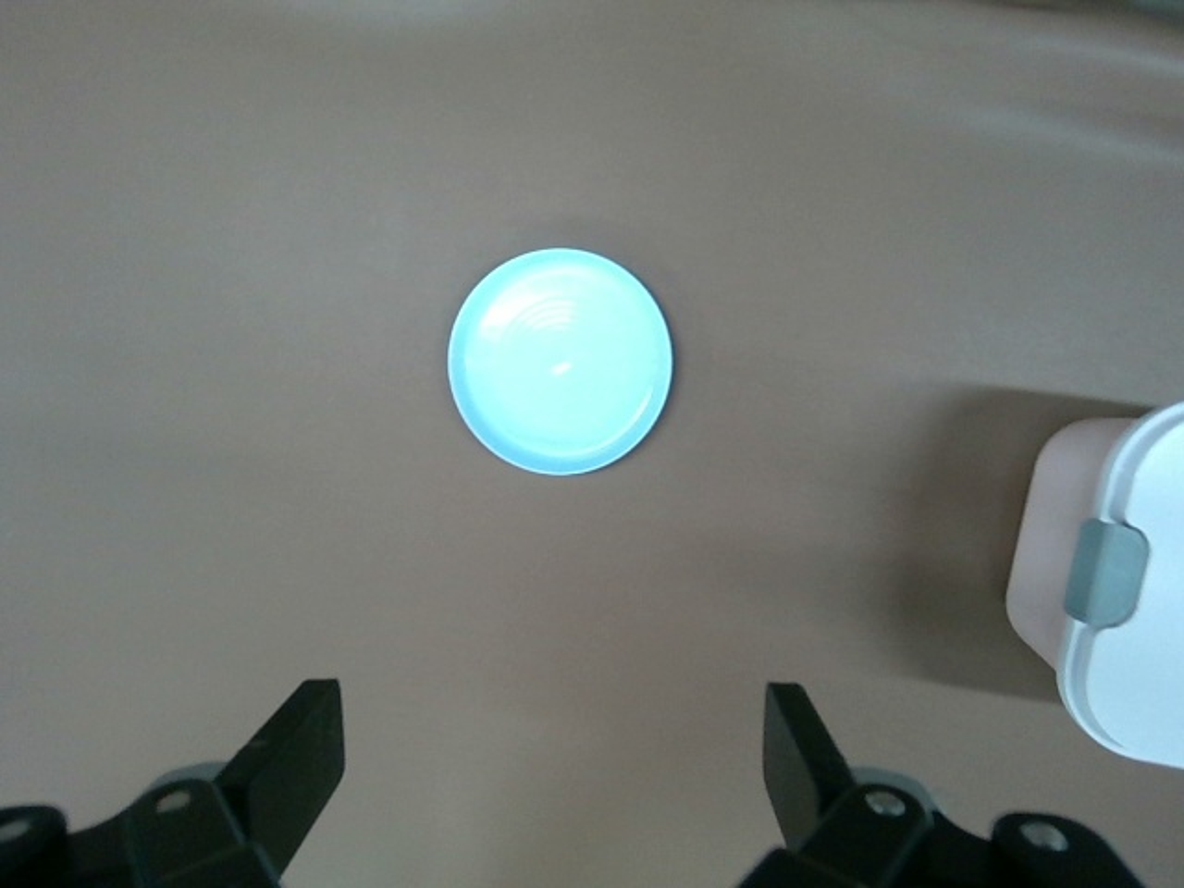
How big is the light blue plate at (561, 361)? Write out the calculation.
Real size ≈ 18.6 cm
Edge pixels: (481, 440), (639, 282)
Apparent size = √((639 - 481)² + (440 - 282)²) = 223 px
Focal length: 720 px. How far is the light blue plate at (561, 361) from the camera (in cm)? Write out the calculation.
Distance from the camera = focal length · real size / apparent size = 720 · 18.6 / 223 = 60.1 cm
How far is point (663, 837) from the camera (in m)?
0.66
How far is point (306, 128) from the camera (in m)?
0.60
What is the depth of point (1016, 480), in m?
0.59
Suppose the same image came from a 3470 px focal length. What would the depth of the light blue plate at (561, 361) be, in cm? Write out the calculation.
Distance from the camera = focal length · real size / apparent size = 3470 · 18.6 / 223 = 289.4 cm
